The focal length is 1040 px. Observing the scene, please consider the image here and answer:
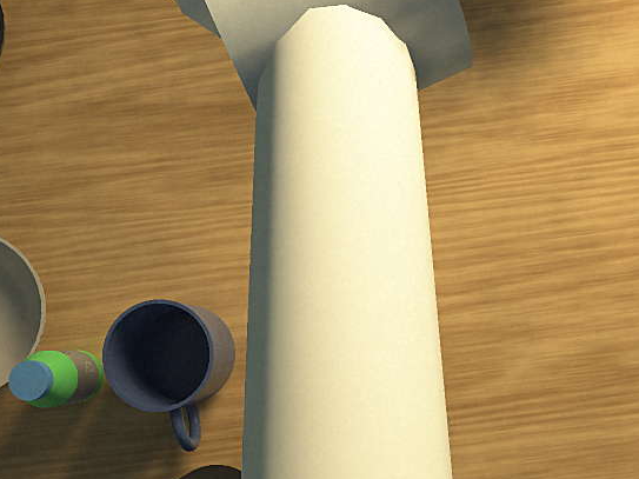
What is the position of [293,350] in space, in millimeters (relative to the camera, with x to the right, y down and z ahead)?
(-8, 34, 323)

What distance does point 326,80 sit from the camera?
0.389 m

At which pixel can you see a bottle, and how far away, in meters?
(57, 378), 0.819 meters

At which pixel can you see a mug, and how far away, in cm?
(168, 360), 91.4 cm

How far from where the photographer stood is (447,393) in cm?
89.6

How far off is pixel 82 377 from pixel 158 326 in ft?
0.279

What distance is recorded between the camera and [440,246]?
0.910 metres

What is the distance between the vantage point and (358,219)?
349 millimetres

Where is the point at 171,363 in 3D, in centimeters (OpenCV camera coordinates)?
(-12.9, 10.8, 91.3)

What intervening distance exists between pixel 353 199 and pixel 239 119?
59.5 cm

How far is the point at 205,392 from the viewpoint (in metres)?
0.838

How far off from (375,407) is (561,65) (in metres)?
0.675

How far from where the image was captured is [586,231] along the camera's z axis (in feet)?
2.957

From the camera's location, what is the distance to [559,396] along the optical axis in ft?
2.916

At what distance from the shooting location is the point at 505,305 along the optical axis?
900mm
